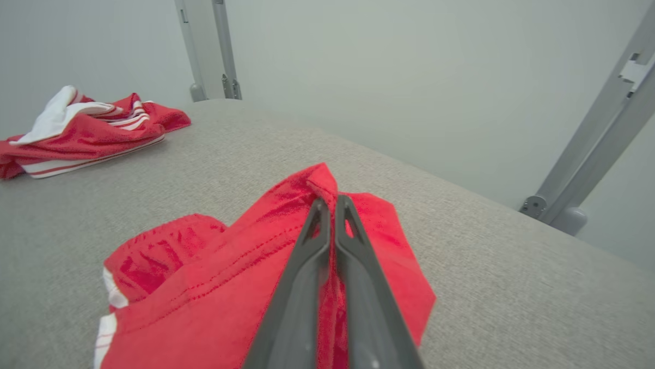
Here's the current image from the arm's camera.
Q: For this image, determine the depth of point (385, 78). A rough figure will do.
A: Point (385, 78) is at a depth of 24 in.
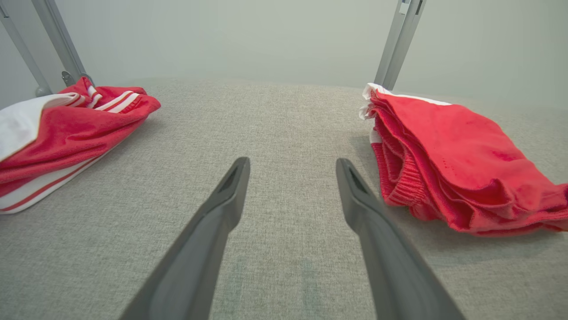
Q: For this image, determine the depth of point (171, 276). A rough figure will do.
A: Point (171, 276) is at a depth of 2 in.
